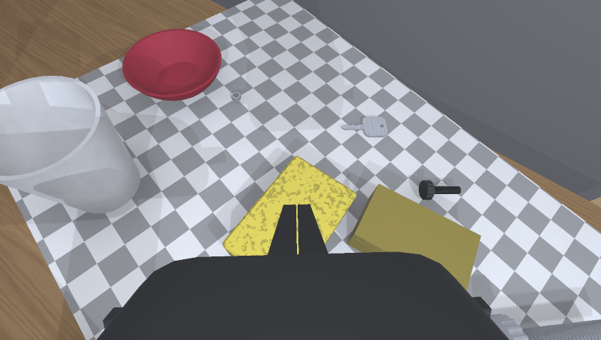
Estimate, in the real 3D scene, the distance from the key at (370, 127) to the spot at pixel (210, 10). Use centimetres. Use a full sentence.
distance from the key at (370, 127) to the spot at pixel (210, 10) is roughly 27.8 cm

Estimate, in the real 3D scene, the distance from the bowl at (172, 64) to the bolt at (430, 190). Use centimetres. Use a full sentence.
distance from the bowl at (172, 64) to the bolt at (430, 190) is roughly 31.7 cm

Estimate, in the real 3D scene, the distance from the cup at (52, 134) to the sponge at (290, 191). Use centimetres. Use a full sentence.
distance from the cup at (52, 134) to the sponge at (290, 191) is roughly 20.2 cm

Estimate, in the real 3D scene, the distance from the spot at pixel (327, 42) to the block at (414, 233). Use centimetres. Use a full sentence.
distance from the spot at pixel (327, 42) to the block at (414, 233) is roughly 27.3 cm

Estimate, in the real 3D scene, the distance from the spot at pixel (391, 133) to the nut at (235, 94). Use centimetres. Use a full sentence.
distance from the spot at pixel (391, 133) to the nut at (235, 94) is roughly 18.1 cm

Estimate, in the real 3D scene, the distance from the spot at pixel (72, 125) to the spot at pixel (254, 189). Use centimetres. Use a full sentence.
distance from the spot at pixel (72, 125) to the spot at pixel (254, 189) is roughly 16.1 cm

